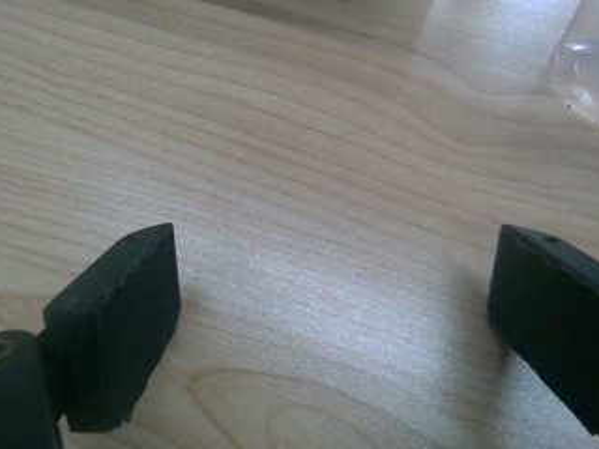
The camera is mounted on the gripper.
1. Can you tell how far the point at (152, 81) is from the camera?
Around 14.2 cm.
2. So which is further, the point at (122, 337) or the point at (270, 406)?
The point at (270, 406), by depth.
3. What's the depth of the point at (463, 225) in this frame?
Looks like 11.4 cm.
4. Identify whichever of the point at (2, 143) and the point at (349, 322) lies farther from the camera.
The point at (2, 143) is the more distant one.
